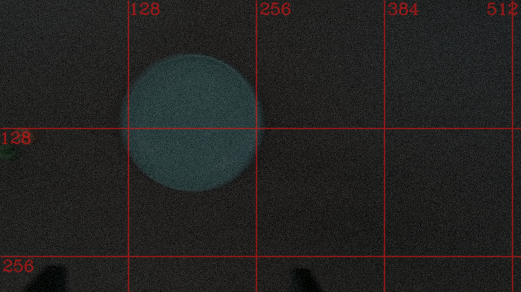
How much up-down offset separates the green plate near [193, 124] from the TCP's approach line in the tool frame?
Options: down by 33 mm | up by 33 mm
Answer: up by 33 mm
